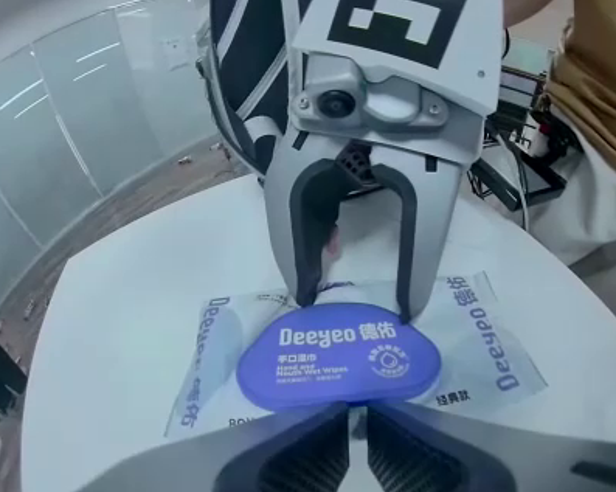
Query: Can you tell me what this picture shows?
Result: A pack of Deeyeo wet wipes with a purple lid lies on a white table, with a white gripper with black-lined fingers reaching over it and another gripper's jaws at the bottom edge.
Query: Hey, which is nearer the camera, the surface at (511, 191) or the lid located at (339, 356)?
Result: The lid located at (339, 356).
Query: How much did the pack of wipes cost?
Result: I can't tell its price from the photo.
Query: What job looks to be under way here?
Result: Handling a pack of wet wipes
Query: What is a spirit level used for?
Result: It is used to check whether a surface is perfectly horizontal or vertical.
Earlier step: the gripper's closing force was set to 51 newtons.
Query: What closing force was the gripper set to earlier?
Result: It was set to 51 newtons.
